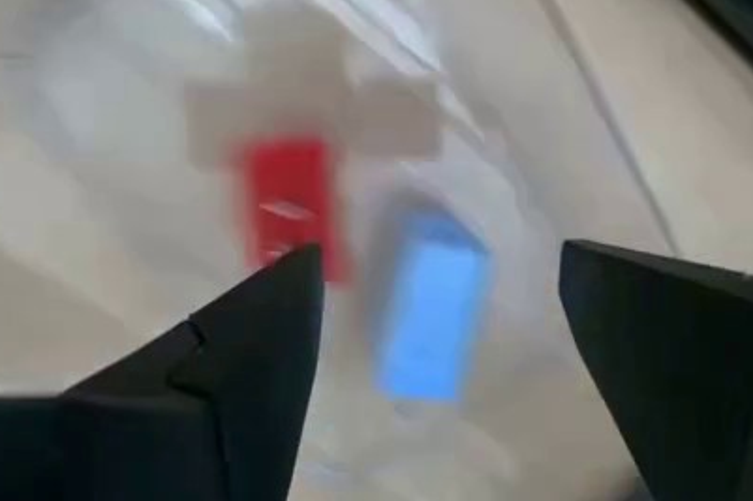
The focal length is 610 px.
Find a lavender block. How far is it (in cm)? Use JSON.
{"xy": [429, 297], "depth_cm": 20.0}
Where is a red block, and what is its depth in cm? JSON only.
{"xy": [290, 207], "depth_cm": 18.3}
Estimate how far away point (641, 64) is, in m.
0.25
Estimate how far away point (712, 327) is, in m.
0.07
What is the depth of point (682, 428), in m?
0.07
